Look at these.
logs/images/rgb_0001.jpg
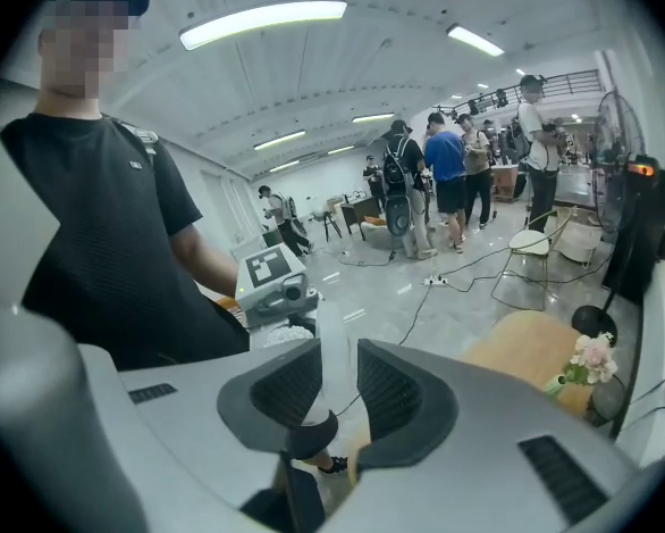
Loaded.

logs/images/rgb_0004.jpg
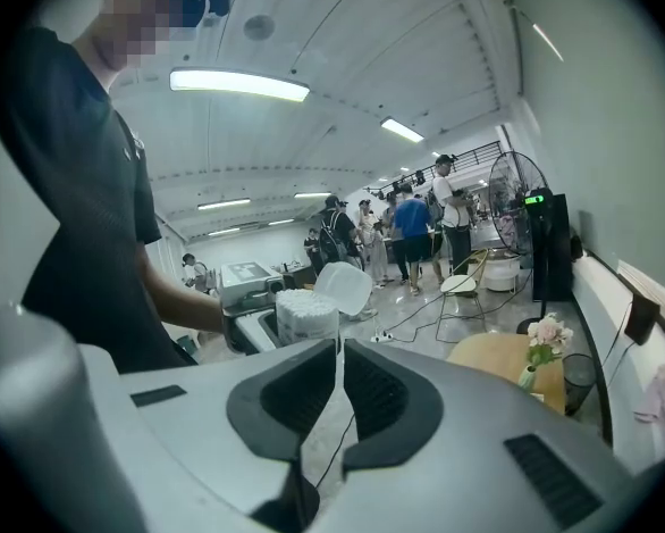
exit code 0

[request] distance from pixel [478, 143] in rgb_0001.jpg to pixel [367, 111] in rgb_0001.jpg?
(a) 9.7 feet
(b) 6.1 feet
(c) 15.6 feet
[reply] a
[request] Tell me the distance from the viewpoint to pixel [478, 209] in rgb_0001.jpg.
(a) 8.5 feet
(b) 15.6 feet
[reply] a
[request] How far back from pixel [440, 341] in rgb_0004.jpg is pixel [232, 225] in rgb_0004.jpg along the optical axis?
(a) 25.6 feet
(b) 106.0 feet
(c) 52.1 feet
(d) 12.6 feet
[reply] d
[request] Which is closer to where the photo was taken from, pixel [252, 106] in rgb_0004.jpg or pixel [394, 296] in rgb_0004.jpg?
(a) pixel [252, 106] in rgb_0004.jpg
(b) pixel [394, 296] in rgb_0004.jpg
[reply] a
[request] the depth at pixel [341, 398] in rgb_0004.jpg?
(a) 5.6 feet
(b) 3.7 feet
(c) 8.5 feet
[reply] b
